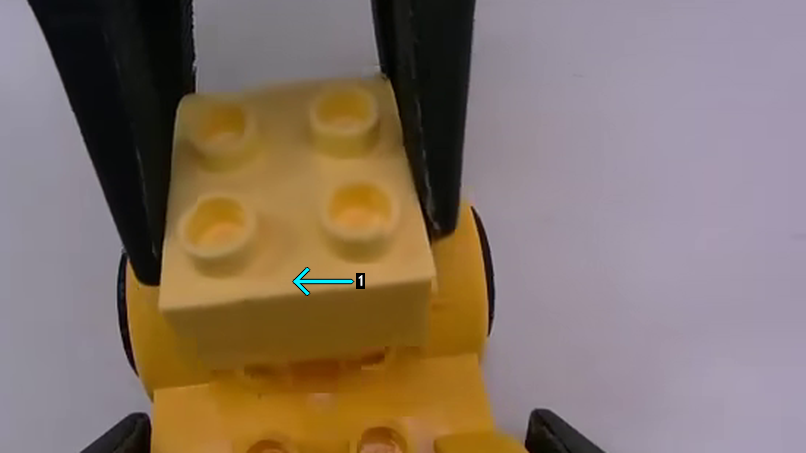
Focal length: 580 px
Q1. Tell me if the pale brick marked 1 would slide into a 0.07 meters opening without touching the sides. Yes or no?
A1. yes

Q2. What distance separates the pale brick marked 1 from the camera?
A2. 0.069 meters

